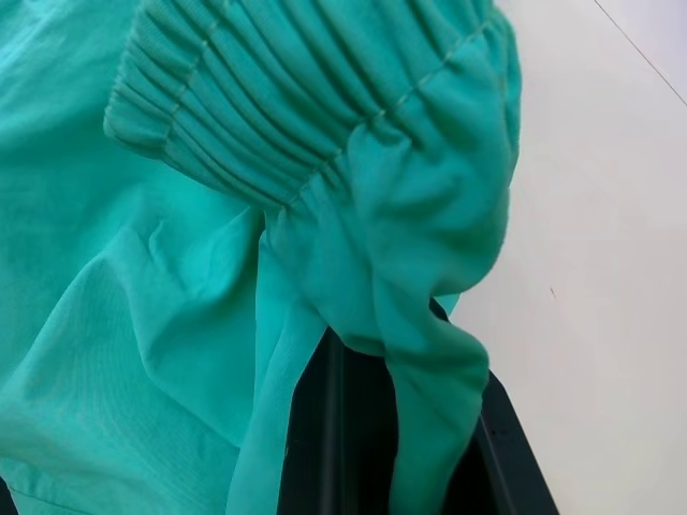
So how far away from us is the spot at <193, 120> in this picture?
6.6 cm
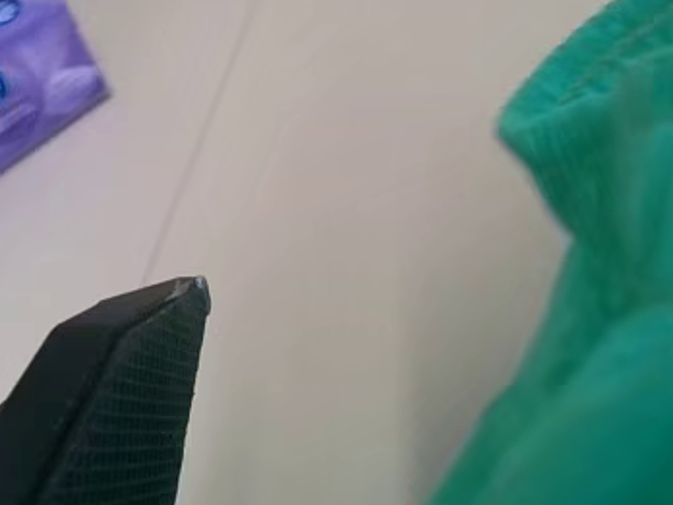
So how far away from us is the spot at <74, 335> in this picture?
7.9 cm
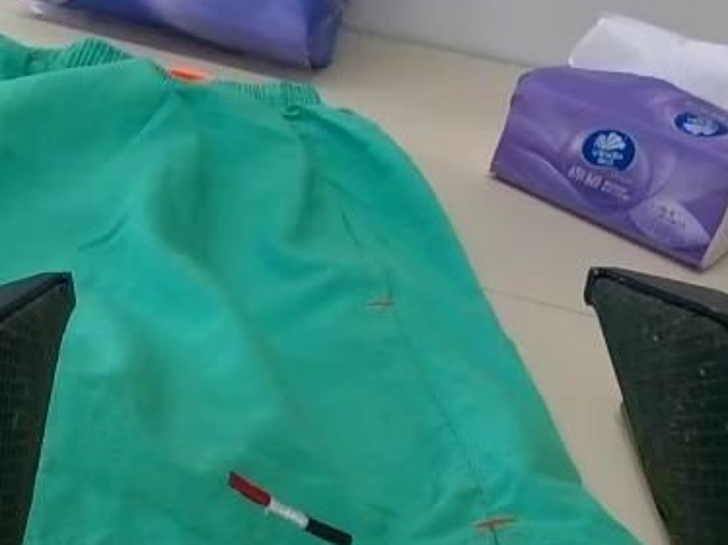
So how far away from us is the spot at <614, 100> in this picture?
40.3 cm
